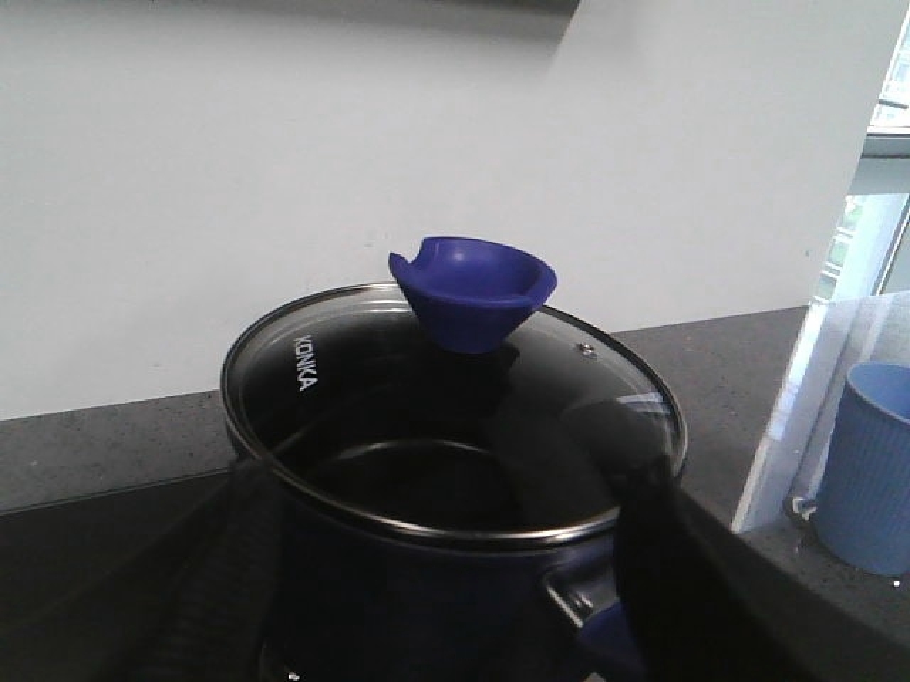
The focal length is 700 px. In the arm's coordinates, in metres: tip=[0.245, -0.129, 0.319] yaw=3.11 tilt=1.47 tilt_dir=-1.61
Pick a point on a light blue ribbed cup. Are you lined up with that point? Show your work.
Light blue ribbed cup: at (860, 519)
Where the gripper would land if it went straight down: below the image
Offset right in the image: about 0.258 m
Offset up in the image: about 0.221 m
Image right, in the arm's axes = (cos(yaw), sin(yaw)) = (cos(3.11), sin(3.11)) = (-1.000, 0.032)
Image up, in the arm's axes = (-sin(yaw), cos(yaw)) = (-0.032, -1.000)
Move = offset right * image right + offset up * image up = 0.258 * (-1.000, 0.032) + 0.221 * (-0.032, -1.000) = (-0.265, -0.213) m
Target = tip + move = (0.245, -0.129) + (-0.265, -0.213) = (-0.020, -0.342) m
Length of the move = sqrt((-0.265)^2 + (-0.213)^2) = 0.340 m
Lined up (within 0.02 m)? 0.340 >= 0.02, so no
